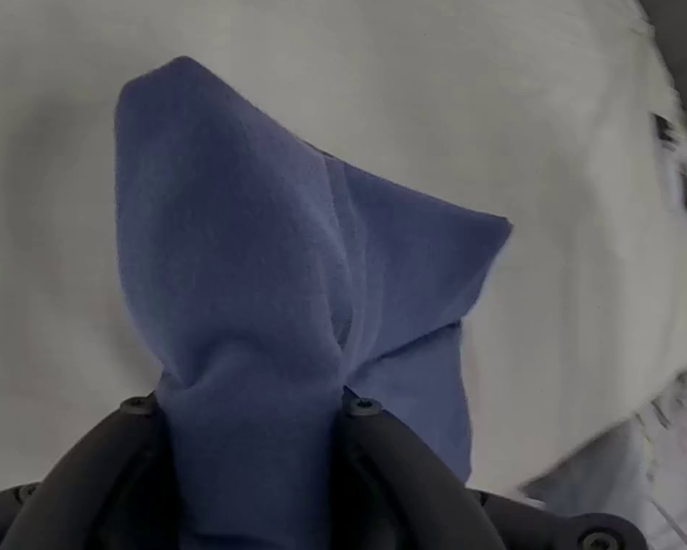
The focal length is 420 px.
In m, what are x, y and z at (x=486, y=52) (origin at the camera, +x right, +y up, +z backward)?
(0.145, 0.201, -0.343)

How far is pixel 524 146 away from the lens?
347 millimetres

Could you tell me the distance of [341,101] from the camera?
24.8cm

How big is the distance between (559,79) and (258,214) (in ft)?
1.522

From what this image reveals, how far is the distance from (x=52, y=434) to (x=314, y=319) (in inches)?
5.77

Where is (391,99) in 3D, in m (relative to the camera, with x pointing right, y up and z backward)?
(0.037, 0.120, -0.271)

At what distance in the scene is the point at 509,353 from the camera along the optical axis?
0.304 m

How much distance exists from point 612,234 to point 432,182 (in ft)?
0.946

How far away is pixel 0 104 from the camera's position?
0.142 m

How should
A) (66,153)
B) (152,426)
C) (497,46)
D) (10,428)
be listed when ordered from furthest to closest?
(497,46) > (66,153) > (10,428) > (152,426)

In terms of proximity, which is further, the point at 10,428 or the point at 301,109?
the point at 301,109

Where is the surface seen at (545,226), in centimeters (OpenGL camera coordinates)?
(18.1, 3.7, -34.6)

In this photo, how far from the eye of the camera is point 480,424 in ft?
0.932

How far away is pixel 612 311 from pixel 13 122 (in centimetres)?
53.9

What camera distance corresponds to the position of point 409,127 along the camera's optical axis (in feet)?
0.906

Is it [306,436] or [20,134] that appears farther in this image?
[20,134]

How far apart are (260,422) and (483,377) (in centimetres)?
23.4

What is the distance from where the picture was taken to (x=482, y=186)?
0.308 m

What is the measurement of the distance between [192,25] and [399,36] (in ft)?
0.540

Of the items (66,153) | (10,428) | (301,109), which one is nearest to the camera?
(10,428)

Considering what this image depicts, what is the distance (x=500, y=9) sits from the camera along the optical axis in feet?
1.233

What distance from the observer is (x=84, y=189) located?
0.165 metres

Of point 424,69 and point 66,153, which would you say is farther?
point 424,69
